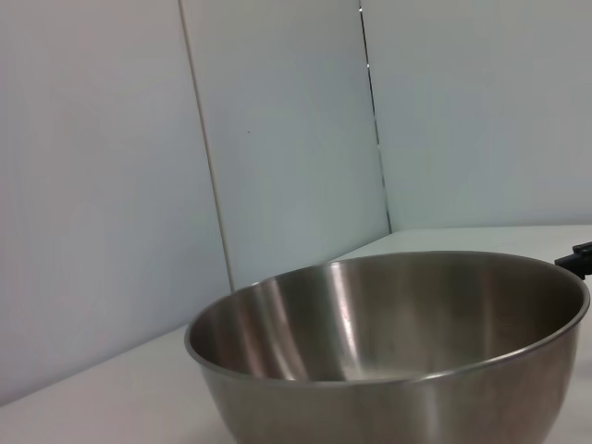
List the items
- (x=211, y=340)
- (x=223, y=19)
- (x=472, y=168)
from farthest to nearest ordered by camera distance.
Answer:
(x=472, y=168), (x=223, y=19), (x=211, y=340)

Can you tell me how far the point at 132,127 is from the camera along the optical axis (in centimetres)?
61.2

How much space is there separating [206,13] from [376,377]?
19.49 inches

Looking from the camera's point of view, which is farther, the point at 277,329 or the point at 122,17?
the point at 122,17

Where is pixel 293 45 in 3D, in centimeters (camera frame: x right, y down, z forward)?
(0.6, -25.5, 80.5)

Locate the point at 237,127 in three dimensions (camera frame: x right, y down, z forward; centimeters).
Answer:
(-6.7, -12.5, 72.4)

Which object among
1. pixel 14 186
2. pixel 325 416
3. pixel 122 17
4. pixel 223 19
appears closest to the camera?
pixel 325 416

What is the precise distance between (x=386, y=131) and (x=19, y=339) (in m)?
0.650

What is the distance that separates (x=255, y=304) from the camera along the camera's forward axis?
0.386 meters

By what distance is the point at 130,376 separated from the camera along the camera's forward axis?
0.520 meters

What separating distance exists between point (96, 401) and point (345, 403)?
0.329 metres

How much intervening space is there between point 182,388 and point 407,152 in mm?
598

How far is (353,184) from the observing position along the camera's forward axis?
0.913m

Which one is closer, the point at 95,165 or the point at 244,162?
the point at 95,165

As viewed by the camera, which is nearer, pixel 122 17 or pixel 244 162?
pixel 122 17

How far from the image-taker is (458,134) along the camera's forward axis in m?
0.861

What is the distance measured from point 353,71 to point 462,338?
63.1cm

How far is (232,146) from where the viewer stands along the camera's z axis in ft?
2.357

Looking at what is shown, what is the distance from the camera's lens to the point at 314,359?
0.392 m

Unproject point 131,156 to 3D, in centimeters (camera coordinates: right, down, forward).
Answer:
(-17.1, -7.3, 61.1)

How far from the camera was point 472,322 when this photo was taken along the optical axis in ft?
1.202

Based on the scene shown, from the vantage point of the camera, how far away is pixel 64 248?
55.6 centimetres

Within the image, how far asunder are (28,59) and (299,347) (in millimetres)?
375
